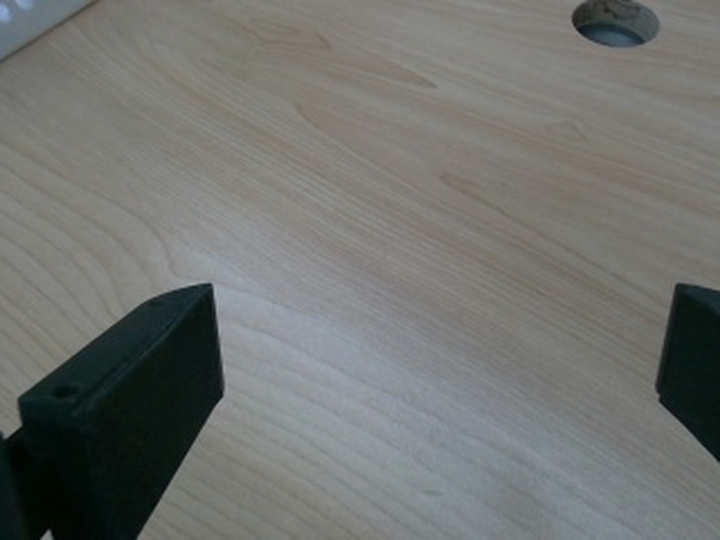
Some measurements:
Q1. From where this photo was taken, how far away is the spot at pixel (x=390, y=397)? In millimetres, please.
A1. 180 mm

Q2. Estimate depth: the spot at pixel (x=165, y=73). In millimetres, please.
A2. 291 mm

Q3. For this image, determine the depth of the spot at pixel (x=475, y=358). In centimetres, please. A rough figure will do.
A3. 18 cm

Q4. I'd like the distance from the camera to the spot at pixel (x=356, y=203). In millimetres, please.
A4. 228 mm

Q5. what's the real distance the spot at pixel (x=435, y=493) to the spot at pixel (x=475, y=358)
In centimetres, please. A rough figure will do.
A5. 5 cm

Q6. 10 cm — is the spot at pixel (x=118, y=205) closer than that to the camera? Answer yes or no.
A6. No

